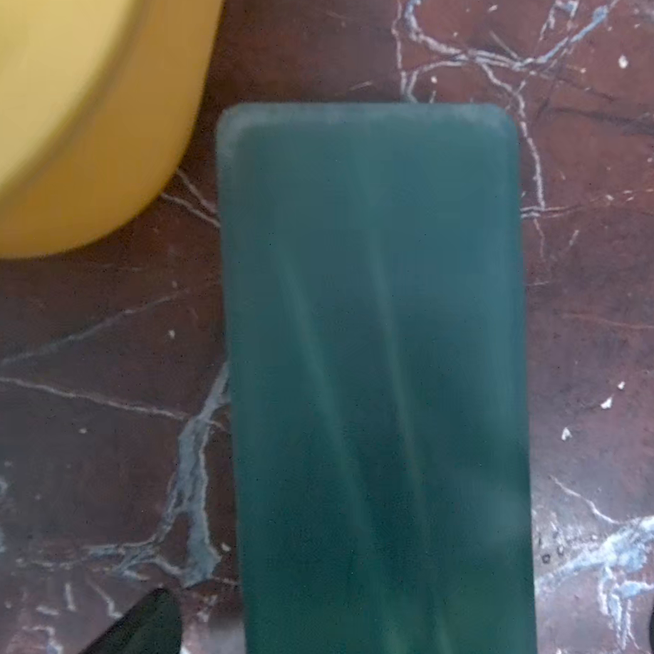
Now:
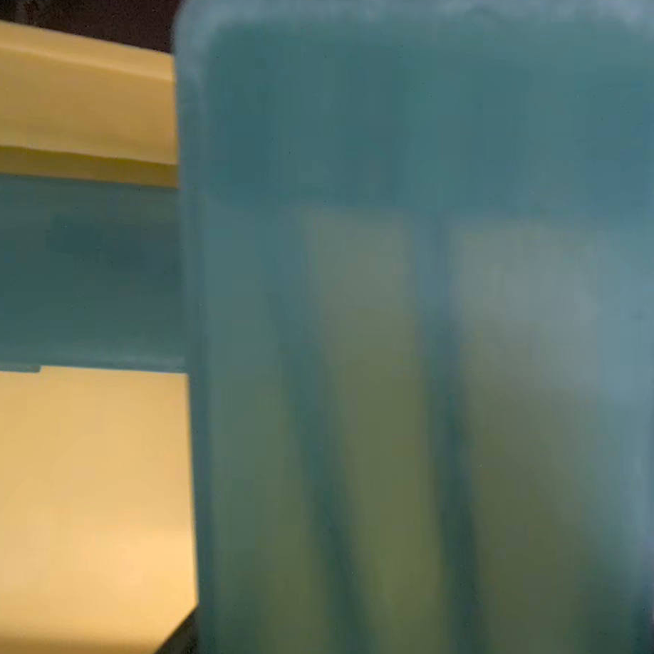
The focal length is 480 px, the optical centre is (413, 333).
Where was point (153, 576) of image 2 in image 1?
out of view
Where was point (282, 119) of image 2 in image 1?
moved
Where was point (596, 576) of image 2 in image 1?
moved
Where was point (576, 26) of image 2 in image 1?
moved
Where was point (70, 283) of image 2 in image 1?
out of view
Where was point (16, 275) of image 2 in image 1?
out of view
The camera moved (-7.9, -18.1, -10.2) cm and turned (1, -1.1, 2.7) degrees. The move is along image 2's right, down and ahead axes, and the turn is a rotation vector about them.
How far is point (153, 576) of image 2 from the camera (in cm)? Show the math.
Match in image 1: out of view, so can't triangulate
Depth ≈ 21.1 cm
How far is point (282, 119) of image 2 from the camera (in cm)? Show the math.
Match in image 1: it moved, so can't triangulate
Depth ≈ 5.8 cm
